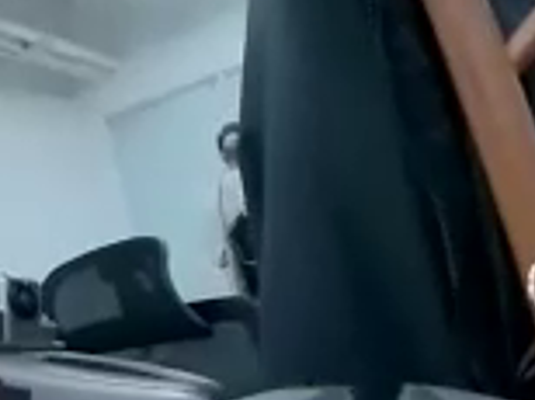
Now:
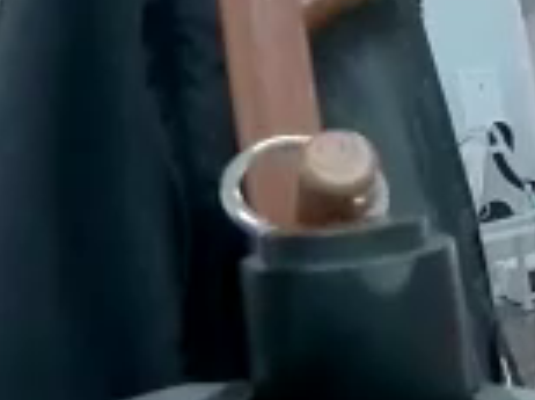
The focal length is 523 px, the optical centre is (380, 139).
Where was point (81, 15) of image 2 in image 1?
[334, 93]
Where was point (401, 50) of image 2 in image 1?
out of view
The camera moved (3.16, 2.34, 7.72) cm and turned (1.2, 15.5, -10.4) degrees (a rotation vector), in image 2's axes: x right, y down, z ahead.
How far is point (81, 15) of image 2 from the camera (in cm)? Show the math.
Match in image 1: (334, 93)
Lens distortion: too large to triangulate
Depth ≈ 21.9 cm
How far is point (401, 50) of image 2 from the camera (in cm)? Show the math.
Match in image 1: out of view, so can't triangulate
Depth ≈ 24.8 cm
